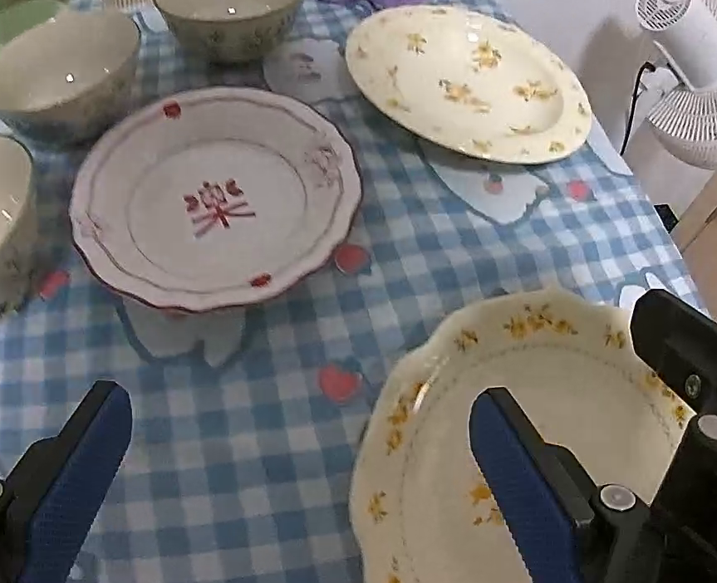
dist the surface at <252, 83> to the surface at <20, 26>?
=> Estimated: 10.5 inches.
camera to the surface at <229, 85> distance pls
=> It's 15.1 inches away.
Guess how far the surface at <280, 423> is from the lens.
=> I'd say 10.1 inches.
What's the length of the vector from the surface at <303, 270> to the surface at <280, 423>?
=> Just about 3.2 inches.
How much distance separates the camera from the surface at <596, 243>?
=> The camera is 13.4 inches from the surface at <596, 243>.
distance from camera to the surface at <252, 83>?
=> Roughly 15.3 inches from the viewpoint.
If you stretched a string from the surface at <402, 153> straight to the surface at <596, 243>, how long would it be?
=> Around 6.2 inches, point to point.
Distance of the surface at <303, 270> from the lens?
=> Somewhere near 10.4 inches.
